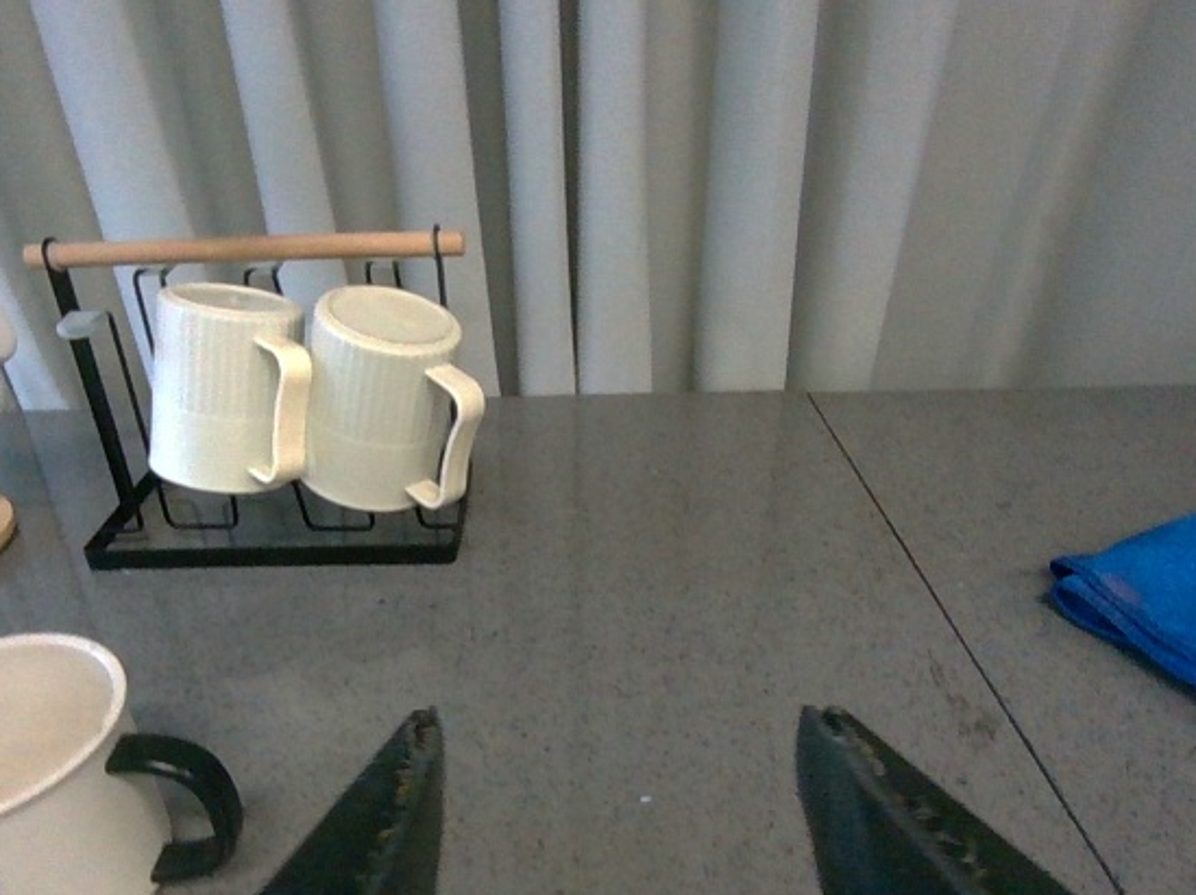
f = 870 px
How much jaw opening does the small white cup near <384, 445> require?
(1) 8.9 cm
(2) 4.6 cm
(1) 8.9 cm
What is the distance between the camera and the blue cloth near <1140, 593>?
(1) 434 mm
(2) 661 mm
(1) 434 mm
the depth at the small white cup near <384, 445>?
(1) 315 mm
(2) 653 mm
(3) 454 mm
(3) 454 mm
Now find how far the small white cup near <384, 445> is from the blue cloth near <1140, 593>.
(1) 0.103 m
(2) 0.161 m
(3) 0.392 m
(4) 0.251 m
(3) 0.392 m
